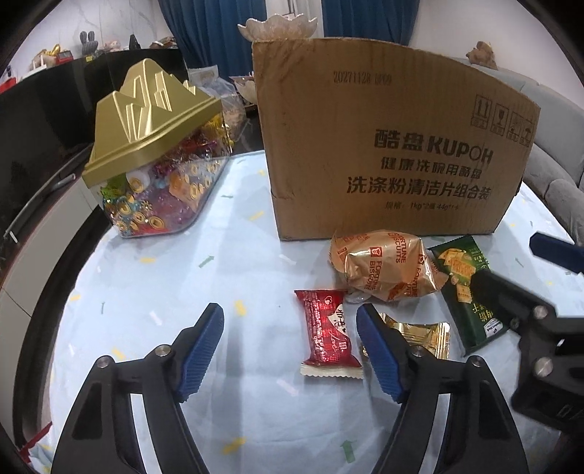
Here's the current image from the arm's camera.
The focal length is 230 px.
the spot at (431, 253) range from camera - 147 millimeters
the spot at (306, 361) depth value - 112 millimeters
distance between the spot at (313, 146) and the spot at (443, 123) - 89 millimeters
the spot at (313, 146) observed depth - 125 millimeters
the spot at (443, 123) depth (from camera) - 101 millimeters
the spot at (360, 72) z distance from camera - 88 millimeters
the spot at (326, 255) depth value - 175 millimeters
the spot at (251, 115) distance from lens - 548 millimeters
